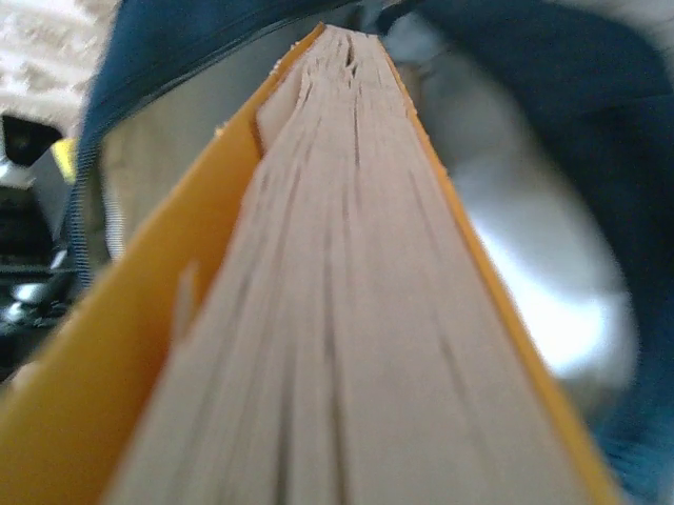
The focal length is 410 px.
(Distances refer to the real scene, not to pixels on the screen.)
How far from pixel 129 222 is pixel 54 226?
4.0 cm

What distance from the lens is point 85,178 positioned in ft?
0.770

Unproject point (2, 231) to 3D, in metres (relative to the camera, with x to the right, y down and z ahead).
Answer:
(-0.198, -0.012, 0.238)

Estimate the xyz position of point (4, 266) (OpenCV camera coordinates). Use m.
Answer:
(-0.192, 0.008, 0.233)

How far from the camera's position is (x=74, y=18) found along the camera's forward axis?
0.404 meters

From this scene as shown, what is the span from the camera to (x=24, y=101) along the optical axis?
1.640 feet

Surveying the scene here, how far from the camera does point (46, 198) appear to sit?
246mm

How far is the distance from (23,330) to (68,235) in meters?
0.092

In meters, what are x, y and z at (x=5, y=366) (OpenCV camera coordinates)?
(-0.240, 0.082, 0.292)

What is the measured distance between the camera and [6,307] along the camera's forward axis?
0.265m

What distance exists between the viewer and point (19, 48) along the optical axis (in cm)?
43.1

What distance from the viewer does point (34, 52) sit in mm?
437

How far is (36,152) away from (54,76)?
0.250 meters

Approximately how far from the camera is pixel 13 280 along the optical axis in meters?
0.239

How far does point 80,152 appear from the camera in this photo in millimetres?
234
